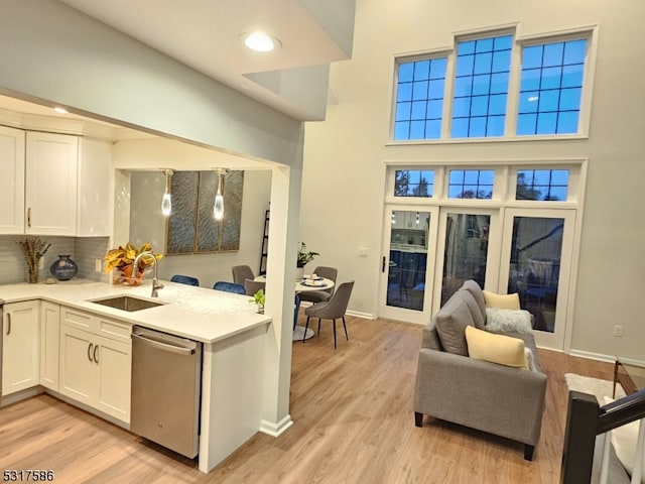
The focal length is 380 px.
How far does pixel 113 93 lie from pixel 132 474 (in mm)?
2228

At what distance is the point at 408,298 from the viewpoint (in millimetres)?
6285

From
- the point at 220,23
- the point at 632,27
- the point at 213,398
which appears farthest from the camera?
the point at 632,27

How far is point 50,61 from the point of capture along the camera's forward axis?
1.29 m

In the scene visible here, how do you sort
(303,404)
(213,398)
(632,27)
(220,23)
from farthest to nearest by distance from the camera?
(632,27) > (303,404) > (213,398) > (220,23)

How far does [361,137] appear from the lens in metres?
6.36

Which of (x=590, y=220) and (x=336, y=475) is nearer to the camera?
(x=336, y=475)

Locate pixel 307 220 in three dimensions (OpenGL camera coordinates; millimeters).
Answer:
(-267, 395, -6918)

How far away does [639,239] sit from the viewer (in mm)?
4715

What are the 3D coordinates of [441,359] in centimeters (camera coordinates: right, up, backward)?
(94, -92, -298)

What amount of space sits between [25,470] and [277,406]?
1.59 m

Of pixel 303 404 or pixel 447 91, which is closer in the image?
pixel 303 404

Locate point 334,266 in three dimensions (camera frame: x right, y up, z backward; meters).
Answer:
(0.20, -0.44, -6.70)

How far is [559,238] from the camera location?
520 centimetres

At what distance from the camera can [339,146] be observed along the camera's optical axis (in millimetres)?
6559

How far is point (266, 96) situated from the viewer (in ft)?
7.55

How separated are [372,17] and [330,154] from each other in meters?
2.28

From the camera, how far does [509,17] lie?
210 inches

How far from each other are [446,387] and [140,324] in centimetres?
231

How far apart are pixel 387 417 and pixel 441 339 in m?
0.83

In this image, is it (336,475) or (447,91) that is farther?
(447,91)

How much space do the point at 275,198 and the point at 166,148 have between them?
3.67 ft

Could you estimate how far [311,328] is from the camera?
5.64 meters
